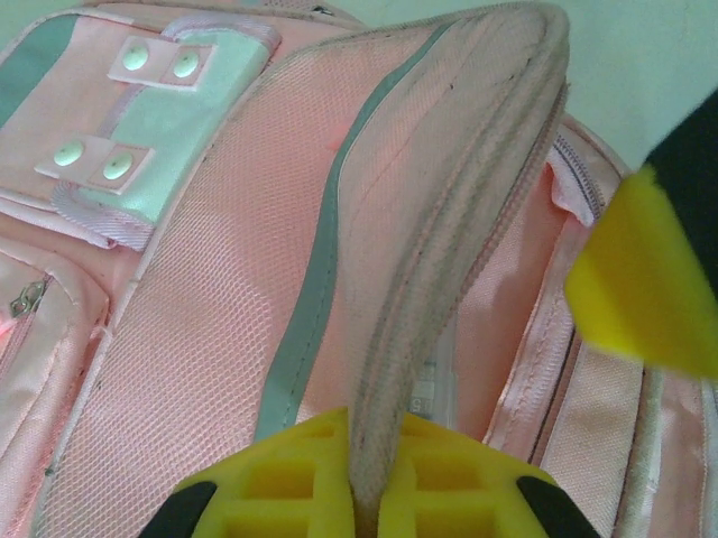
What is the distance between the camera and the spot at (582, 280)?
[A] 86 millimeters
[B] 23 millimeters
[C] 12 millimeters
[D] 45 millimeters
[A]
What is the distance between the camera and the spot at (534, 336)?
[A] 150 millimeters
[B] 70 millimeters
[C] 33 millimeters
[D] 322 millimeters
[A]
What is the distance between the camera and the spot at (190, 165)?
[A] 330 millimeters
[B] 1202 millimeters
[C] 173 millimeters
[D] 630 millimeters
[C]
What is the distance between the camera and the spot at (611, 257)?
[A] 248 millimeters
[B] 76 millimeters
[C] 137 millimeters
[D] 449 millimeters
[B]
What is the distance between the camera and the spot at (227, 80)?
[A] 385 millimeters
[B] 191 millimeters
[B]
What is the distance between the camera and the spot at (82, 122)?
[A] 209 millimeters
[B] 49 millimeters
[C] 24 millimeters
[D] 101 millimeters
[A]
